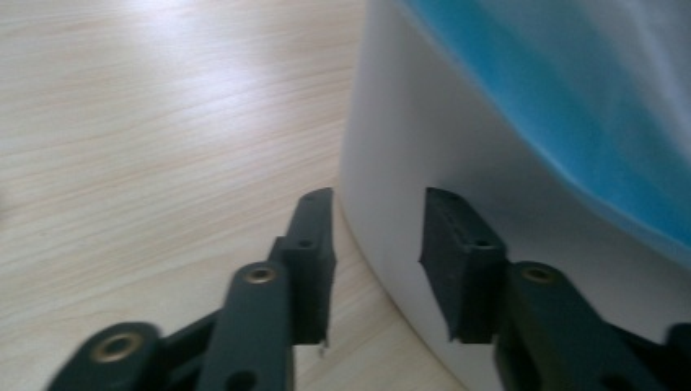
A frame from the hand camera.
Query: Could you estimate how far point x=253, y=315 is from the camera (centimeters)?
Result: 6.0 centimeters.
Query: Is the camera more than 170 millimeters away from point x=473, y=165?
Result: No.
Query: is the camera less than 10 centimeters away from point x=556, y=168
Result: Yes.
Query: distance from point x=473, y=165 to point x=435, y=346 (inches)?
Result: 3.8 inches.
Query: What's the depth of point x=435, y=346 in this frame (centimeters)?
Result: 15.1 centimeters.
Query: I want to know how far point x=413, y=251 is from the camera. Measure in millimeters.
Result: 136 millimeters.
